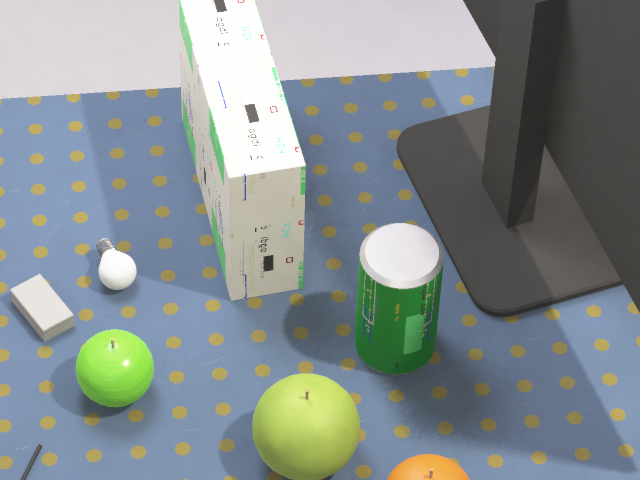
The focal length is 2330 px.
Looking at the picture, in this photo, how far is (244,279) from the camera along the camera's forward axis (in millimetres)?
1917

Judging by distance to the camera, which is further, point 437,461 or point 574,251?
point 574,251

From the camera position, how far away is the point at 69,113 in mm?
2064

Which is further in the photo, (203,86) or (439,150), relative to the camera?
(439,150)

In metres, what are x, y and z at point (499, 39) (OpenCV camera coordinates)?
(0.144, -0.161, 1.870)

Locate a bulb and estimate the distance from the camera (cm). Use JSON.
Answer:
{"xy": [115, 266], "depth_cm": 191.8}

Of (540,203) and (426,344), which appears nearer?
(426,344)

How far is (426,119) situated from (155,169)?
246 mm

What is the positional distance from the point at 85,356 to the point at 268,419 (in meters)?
0.162

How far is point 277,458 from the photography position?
1782 millimetres

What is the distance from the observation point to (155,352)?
74.83 inches

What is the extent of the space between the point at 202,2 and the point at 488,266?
0.325m

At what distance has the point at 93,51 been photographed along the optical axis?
3.187 meters

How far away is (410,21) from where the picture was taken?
3.236 metres

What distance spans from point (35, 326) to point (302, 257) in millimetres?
226

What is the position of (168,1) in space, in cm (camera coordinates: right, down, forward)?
(-21.2, -33.3, 325.1)

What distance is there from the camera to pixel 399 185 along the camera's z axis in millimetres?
2019

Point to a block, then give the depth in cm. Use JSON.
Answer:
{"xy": [42, 307], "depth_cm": 190.7}

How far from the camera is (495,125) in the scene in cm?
193.5
